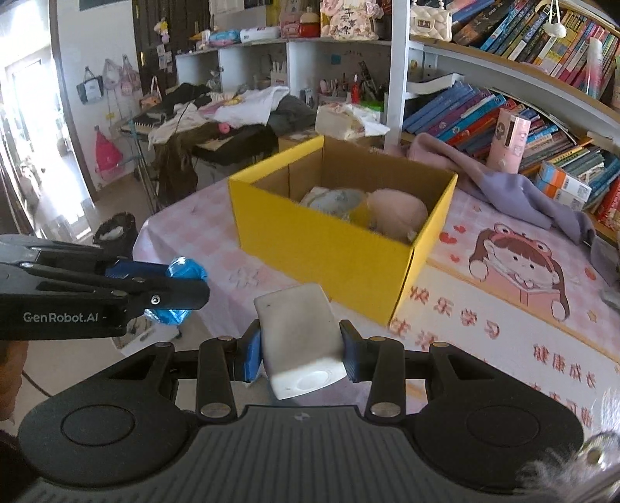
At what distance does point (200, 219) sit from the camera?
48.7 centimetres

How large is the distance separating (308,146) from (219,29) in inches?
52.51

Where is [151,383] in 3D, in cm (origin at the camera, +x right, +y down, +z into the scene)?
(-3.9, 3.3, 6.4)

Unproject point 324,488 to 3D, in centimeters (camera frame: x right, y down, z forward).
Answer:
(0.4, 3.8, 3.6)

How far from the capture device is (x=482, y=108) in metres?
0.551

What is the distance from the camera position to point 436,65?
0.701 m

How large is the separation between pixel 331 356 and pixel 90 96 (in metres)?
2.677

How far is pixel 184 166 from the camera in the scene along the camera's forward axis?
78.5 centimetres

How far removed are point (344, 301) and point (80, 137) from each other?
2611mm

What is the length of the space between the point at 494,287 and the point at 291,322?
368 millimetres

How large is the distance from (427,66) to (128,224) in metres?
1.468

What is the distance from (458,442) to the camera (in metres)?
0.042

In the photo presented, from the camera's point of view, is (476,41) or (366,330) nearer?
(366,330)

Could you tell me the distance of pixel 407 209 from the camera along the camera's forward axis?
14.88 inches

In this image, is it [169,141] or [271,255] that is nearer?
[271,255]

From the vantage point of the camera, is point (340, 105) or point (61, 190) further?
point (61, 190)

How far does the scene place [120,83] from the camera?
5.826 feet

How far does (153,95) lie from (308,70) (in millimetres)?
1661

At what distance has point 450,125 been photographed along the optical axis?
0.639m

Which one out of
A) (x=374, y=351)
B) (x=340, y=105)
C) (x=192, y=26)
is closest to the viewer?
(x=374, y=351)

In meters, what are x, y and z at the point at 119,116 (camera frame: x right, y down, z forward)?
(-1.589, -1.246, 1.935)

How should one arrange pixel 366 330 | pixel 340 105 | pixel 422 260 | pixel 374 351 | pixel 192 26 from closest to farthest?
1. pixel 374 351
2. pixel 366 330
3. pixel 422 260
4. pixel 340 105
5. pixel 192 26

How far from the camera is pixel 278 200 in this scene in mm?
310
